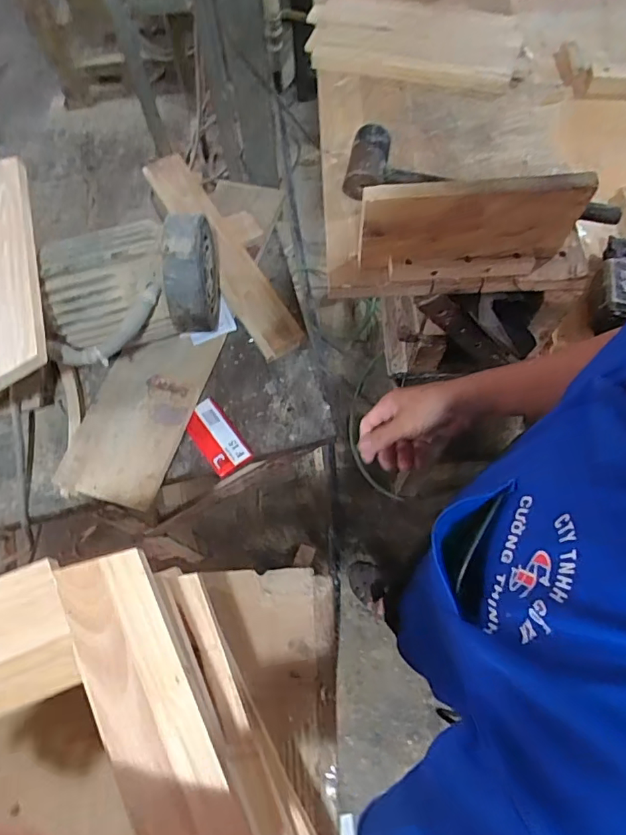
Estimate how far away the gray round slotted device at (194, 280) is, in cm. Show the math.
Edges: (184, 213), (192, 333)
Actual size: about 18.4 cm
Size in pixels = sqrt((192 - 184)^2 + (333 - 213)^2) = 120 px
Focal length: about 510 px
Distance = focal length * actual size / size in pixels = 510 * 18.4 / 120 = 78.2 cm
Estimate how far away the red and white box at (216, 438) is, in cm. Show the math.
Edges: (194, 409), (239, 469)
Actual size: about 12.4 cm
Size in pixels = sqrt((239 - 194)^2 + (469 - 409)^2) = 75 px
Distance = focal length * actual size / size in pixels = 510 * 12.4 / 75 = 84.3 cm
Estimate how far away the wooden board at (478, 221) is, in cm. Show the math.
Edges: (359, 228), (582, 215)
Actual size: about 24.0 cm
Size in pixels = sqrt((582 - 359)^2 + (228 - 215)^2) = 223 px
Distance = focal length * actual size / size in pixels = 510 * 24.0 / 223 = 54.9 cm
